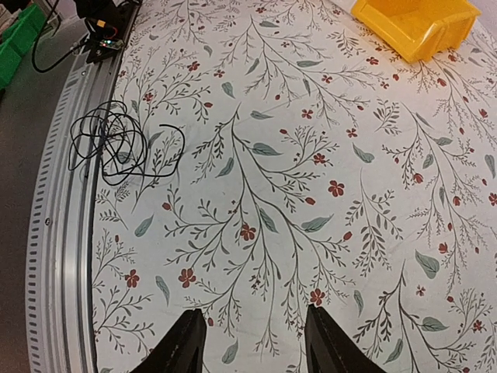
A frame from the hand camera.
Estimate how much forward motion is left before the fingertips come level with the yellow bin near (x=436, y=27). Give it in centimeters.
22.2 cm

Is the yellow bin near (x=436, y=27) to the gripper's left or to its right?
Right

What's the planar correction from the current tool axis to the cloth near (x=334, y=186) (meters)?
Right 0.083 m, then down 0.021 m

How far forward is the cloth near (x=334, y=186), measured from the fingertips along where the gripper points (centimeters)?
16.4 cm

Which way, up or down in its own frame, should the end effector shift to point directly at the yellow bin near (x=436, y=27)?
Up

